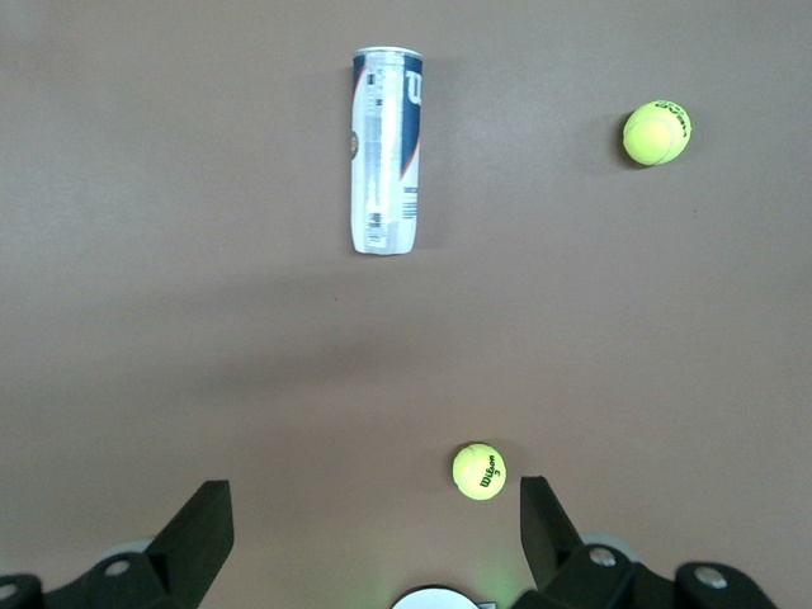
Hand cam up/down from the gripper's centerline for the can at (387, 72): up
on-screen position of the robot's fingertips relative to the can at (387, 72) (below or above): below
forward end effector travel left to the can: 35 cm
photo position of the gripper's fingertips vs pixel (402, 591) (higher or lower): higher
